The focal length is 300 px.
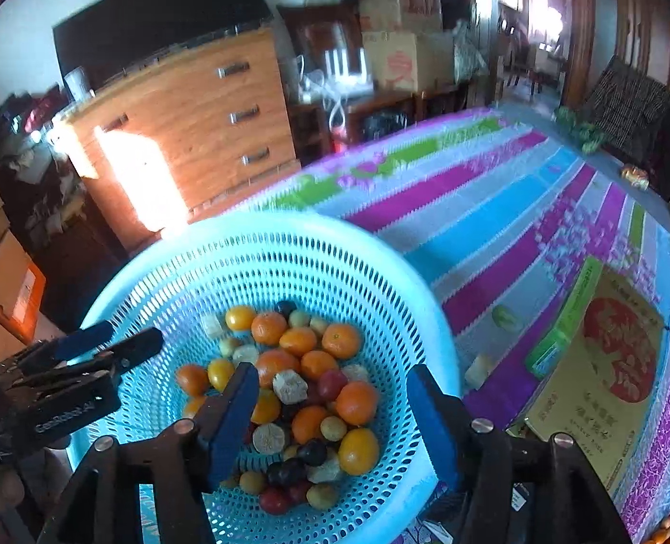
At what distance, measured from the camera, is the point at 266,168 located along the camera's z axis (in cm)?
108.6

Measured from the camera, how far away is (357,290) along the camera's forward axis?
0.301 metres

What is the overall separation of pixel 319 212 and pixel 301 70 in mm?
881

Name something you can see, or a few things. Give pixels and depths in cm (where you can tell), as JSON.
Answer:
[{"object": "yellow printed box", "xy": [607, 357]}, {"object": "green fruit", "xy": [504, 318], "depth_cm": 32.7}, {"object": "round light-blue perforated basket", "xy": [286, 224], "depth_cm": 30.7}]

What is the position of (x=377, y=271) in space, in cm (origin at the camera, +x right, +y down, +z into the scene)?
(3.9, -0.1, 26.9)

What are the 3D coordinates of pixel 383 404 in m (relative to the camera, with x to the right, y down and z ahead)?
(0.046, 0.124, 0.254)

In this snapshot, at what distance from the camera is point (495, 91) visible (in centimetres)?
220.3

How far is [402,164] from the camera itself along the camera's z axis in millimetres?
549

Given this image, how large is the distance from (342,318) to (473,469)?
27.3 centimetres

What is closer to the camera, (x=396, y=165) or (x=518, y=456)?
(x=518, y=456)

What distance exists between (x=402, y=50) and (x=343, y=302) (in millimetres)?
1374

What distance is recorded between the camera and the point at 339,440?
0.220m

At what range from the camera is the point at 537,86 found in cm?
289.4

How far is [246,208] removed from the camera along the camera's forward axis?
48.8cm

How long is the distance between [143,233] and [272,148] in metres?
0.579

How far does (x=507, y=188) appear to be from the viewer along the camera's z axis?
1.623 ft

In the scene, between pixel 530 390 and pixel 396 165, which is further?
pixel 396 165

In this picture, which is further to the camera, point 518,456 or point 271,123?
point 271,123
